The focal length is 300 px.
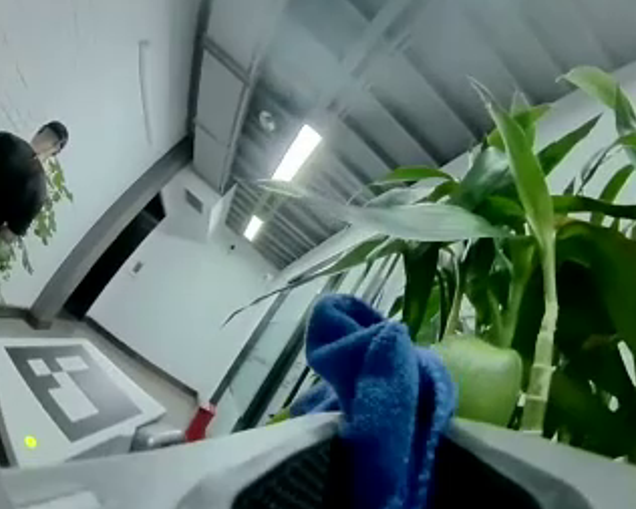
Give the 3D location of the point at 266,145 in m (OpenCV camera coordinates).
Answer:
(-0.665, -1.341, 3.752)

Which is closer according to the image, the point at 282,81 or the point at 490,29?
the point at 490,29

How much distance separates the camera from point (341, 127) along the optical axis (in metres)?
2.834

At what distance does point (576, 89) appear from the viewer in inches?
51.09

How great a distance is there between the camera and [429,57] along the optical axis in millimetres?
1811

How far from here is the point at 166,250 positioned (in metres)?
5.563

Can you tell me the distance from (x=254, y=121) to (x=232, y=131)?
325 millimetres

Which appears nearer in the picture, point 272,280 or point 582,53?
point 582,53

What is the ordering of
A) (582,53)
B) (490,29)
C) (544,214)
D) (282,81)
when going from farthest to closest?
(282,81) → (490,29) → (582,53) → (544,214)

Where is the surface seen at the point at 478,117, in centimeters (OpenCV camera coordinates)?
(114.2, -104.8, 193.3)

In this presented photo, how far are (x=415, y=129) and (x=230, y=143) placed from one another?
2.221 metres

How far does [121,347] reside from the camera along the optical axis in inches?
195.40

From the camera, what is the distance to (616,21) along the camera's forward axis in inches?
34.46

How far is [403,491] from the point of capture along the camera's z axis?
2.87 inches

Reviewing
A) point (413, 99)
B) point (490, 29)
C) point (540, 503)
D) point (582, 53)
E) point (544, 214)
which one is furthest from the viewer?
point (413, 99)

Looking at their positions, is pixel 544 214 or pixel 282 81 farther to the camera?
pixel 282 81

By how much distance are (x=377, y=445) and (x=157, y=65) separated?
362.5 centimetres

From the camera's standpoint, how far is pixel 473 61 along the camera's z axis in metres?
1.639

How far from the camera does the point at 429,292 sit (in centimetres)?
25.6

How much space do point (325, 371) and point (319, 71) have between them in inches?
112.63

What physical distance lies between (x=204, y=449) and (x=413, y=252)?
0.789 ft

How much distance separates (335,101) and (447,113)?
1048 mm

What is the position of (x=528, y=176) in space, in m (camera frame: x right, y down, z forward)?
(0.168, -0.067, 0.204)
